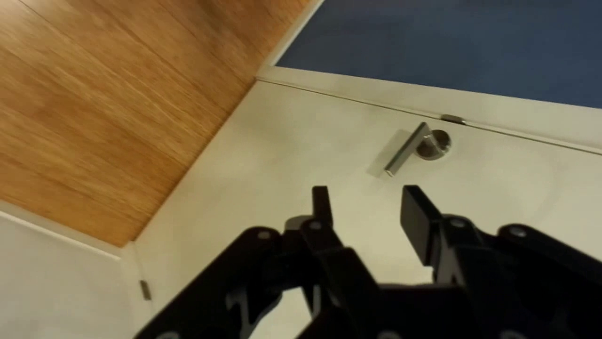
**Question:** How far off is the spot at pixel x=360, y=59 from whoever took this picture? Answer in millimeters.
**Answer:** Approx. 1021 mm

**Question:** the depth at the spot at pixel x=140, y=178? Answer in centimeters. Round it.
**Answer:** Approx. 123 cm

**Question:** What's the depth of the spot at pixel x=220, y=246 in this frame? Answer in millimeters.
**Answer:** Approx. 957 mm

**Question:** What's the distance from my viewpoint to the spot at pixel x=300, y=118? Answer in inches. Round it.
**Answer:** Approx. 40 in

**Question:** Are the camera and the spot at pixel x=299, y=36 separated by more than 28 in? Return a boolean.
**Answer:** True

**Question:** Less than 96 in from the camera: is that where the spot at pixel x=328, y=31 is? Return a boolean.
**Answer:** True

